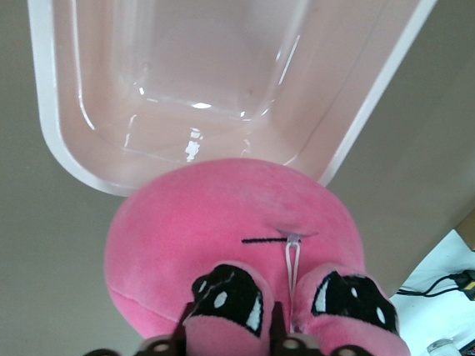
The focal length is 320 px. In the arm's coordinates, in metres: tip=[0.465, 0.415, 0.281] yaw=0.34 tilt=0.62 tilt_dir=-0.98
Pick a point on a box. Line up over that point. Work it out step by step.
Box: at (53, 125)
Spot straight below the gripper: (200, 100)
Gap right in the image ≈ -0.102 m
Gap up in the image ≈ 0.050 m, ignoring height (the point only appears below the landing spot because of the viewpoint)
Image right, in the arm's axes = (cos(yaw), sin(yaw)) = (cos(0.34), sin(0.34)) = (0.943, 0.333)
Image up, in the arm's axes = (-sin(yaw), cos(yaw)) = (-0.333, 0.943)
Move = gap right × image right + gap up × image up = -0.102 × (0.943, 0.333) + 0.050 × (-0.333, 0.943) = (-0.113, 0.013) m
Goal = tip + move = (0.465, 0.415) + (-0.113, 0.013) = (0.352, 0.428) m
Distance to move = √((-0.113)² + 0.013²) = 0.114 m
Lined up before the move (within 0.02 m)? 0.114 ≥ 0.02, so no
